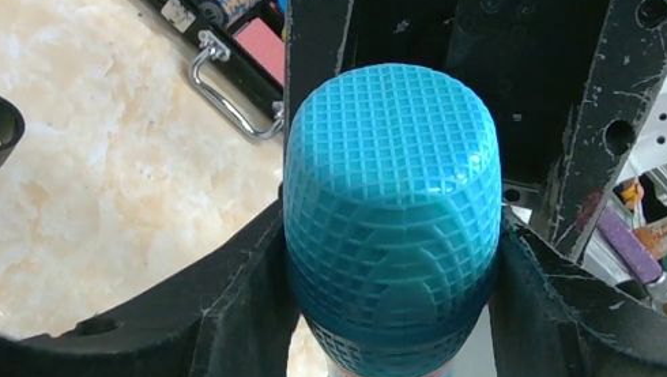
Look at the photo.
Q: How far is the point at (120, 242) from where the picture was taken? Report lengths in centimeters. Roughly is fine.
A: Along the camera's viewing axis, the point at (120, 242) is 46 cm out.
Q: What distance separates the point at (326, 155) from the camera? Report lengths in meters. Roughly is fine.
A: The point at (326, 155) is at a depth of 0.10 m.
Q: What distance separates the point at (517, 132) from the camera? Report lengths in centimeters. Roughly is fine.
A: Measured from the camera, the point at (517, 132) is 17 cm away.
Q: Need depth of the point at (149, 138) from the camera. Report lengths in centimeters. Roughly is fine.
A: The point at (149, 138) appears at a camera distance of 51 cm.
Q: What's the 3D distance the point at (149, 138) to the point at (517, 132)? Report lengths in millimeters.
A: Measured point to point, the point at (149, 138) and the point at (517, 132) are 407 mm apart.
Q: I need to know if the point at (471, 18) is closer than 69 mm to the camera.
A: No.
